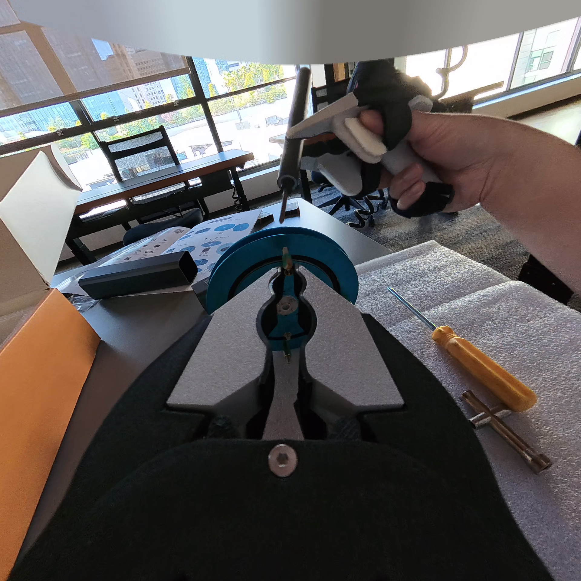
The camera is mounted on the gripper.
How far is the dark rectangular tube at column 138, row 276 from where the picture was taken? I'd estimate 0.377 m.
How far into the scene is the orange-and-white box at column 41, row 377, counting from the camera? 0.213 m or so.
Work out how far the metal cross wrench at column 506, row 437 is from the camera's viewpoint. Roughly 0.138 m from the viewpoint.
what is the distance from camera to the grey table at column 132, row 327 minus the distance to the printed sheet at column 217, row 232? I'd say -0.195 m.
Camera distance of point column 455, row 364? About 0.185 m.
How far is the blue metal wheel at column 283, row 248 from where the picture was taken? The camera is 0.153 m from the blue metal wheel at column 283, row 248.
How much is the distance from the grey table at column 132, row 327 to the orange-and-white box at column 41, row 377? I get 0.122 m.
